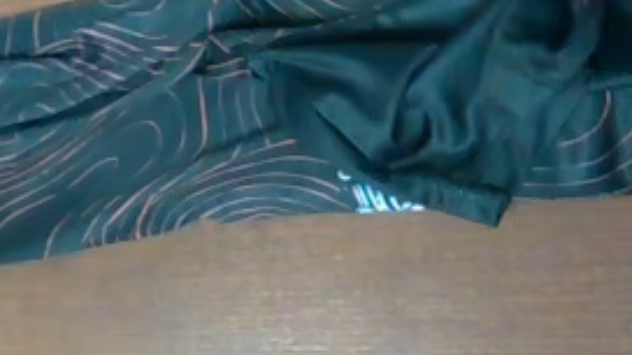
What distance separates the spot at <331, 15> from the camera?
approx. 38.4 cm
How far apart, point to point, are the spot at <389, 77> and the spot at <80, 193>?
approx. 17.4 cm
How far does the camera sit from the spot at <503, 168>?
approx. 35.1 cm
Estimate how far from the lens the spot at <80, 193> is.
approx. 40.1 cm
